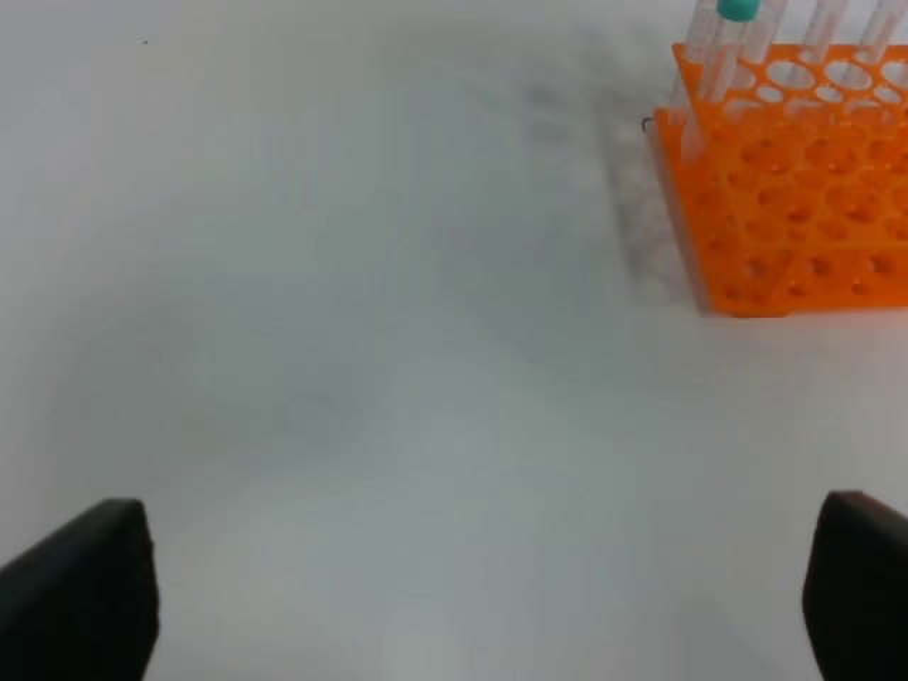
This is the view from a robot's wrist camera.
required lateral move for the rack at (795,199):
right
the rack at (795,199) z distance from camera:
29.4cm
